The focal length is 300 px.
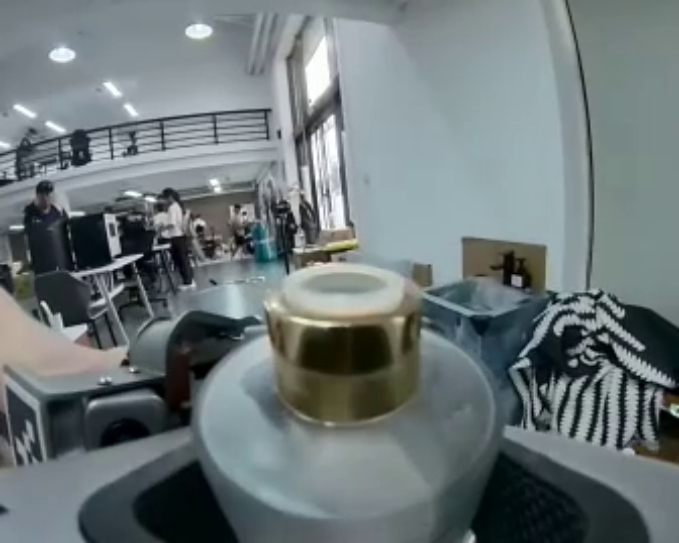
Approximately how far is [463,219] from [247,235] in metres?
4.689

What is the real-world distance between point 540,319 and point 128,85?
7558 millimetres

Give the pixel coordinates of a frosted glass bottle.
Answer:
(344, 465)

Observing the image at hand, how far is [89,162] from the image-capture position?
580.1 cm

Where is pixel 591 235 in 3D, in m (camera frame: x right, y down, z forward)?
(1.226, -0.185, 1.235)

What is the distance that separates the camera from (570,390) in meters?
0.891

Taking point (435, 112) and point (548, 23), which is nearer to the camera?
point (548, 23)

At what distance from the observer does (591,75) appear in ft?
3.391

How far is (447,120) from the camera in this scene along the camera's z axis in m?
1.770

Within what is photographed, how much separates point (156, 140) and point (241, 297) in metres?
4.971

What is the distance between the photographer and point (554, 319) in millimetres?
939

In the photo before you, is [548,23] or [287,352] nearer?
[287,352]

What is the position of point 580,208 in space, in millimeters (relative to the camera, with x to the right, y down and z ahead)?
(1129, -301, 1196)

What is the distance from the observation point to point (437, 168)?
197.8 cm

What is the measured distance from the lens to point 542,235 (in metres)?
1.295

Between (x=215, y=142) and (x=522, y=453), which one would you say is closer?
(x=522, y=453)

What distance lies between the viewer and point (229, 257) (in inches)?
223.42

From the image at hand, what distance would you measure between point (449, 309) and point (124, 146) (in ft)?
25.668
